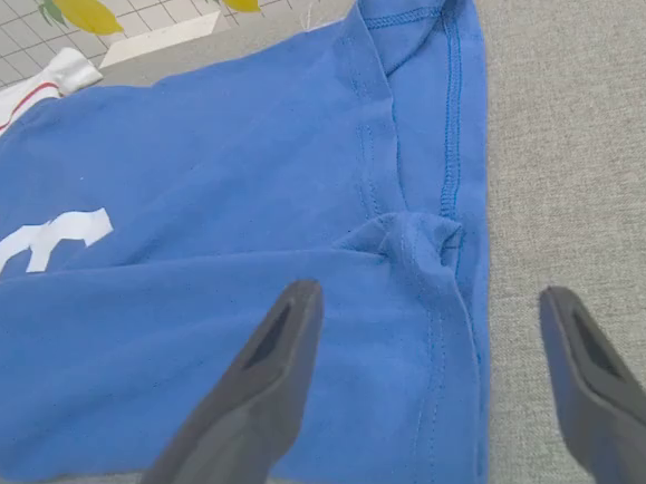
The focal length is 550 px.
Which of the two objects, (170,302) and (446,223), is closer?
(446,223)

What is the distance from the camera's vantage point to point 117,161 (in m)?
0.325

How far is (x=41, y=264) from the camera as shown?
0.953ft

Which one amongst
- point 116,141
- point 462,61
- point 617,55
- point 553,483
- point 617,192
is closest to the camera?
point 553,483

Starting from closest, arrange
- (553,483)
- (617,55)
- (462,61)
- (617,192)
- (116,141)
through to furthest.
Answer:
(553,483) < (617,192) < (617,55) < (462,61) < (116,141)

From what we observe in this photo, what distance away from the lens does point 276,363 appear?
0.282 feet

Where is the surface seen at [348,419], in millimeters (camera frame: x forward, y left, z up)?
(168, -8, -54)

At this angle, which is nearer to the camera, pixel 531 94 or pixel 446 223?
pixel 446 223

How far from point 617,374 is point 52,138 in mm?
362

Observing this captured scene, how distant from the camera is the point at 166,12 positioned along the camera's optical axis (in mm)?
956

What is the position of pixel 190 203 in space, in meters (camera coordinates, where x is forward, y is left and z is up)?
(0.262, 0.058, 0.017)

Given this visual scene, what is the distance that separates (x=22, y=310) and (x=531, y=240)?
0.208 metres

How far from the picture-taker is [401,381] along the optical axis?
0.168 meters

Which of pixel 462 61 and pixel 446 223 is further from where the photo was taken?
pixel 462 61

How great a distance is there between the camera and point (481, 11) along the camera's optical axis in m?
0.283

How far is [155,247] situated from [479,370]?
0.159 metres

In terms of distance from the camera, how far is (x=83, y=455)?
206mm

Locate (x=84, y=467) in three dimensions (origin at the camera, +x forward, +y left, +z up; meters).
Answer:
(0.207, 0.083, -0.080)

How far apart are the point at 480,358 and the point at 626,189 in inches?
3.22

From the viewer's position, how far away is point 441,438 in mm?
153

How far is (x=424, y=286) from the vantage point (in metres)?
0.185

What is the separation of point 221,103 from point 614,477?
293mm

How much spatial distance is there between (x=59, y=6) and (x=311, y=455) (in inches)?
40.28
